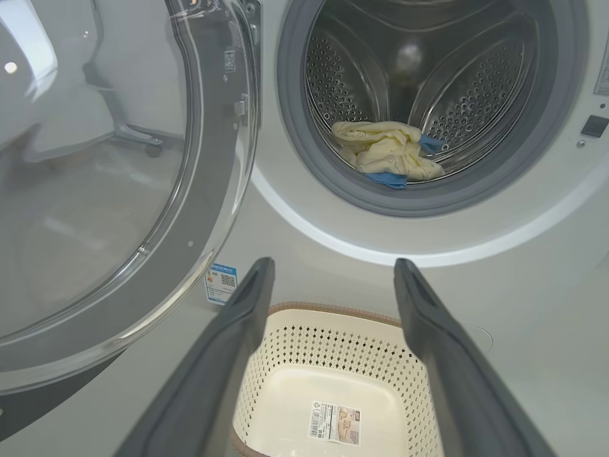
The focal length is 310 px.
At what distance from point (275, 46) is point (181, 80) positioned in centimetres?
13.3

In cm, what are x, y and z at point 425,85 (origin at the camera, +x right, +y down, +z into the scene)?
(25.5, -30.0, 62.5)

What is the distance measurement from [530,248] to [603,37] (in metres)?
0.240

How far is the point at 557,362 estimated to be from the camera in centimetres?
57.9

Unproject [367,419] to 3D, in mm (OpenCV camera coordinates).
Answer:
(99, 298, 482)

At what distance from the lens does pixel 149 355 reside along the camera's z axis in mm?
562

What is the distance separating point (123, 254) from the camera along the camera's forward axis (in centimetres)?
26.8

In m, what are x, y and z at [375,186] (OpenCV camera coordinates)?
(0.101, -0.060, 0.434)

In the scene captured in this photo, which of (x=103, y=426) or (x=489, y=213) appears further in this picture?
(x=103, y=426)

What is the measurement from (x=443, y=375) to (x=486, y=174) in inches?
14.35

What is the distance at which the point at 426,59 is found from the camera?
1.970ft

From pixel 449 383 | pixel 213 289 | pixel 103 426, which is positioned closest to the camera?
pixel 449 383

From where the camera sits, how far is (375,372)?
1.710ft

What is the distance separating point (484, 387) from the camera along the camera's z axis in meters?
0.058

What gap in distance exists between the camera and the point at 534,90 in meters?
0.313

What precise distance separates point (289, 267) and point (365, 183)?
0.604 ft

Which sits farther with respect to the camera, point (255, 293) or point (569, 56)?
point (569, 56)

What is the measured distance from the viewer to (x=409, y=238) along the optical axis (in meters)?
0.438

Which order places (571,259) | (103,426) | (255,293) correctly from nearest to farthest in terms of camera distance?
(255,293)
(571,259)
(103,426)

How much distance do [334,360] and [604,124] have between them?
49.1cm

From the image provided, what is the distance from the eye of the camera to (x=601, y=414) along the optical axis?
0.498 m

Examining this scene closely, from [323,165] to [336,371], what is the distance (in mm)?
350

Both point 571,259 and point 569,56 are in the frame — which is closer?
point 569,56
